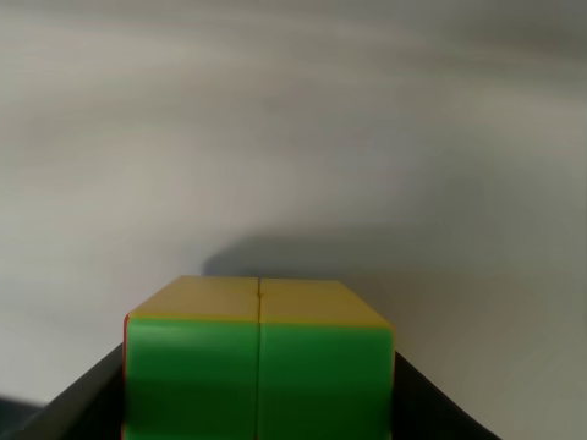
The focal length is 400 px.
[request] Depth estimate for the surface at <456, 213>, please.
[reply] 0.152 metres
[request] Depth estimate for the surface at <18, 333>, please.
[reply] 0.128 metres
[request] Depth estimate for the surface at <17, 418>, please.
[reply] 0.122 metres
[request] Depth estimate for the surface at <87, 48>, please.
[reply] 0.156 metres
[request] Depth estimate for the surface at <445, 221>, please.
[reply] 0.151 metres
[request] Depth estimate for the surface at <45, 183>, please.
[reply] 0.142 metres
